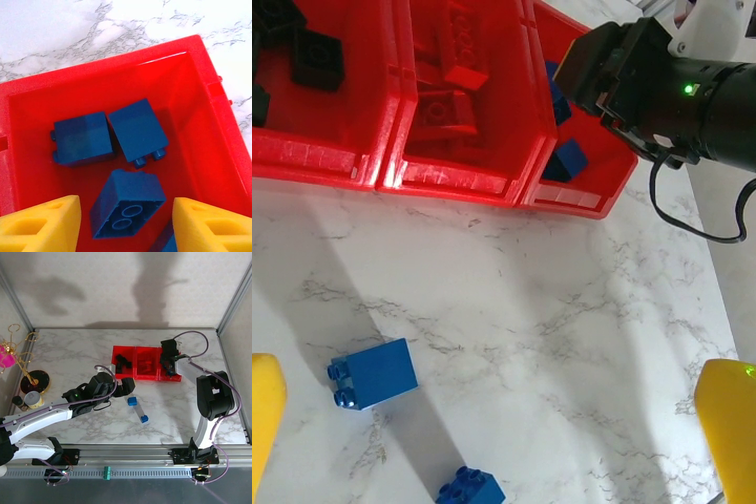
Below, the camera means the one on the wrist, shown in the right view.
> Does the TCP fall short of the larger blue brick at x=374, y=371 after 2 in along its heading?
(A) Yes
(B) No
A
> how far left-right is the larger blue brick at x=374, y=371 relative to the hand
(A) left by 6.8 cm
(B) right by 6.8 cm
A
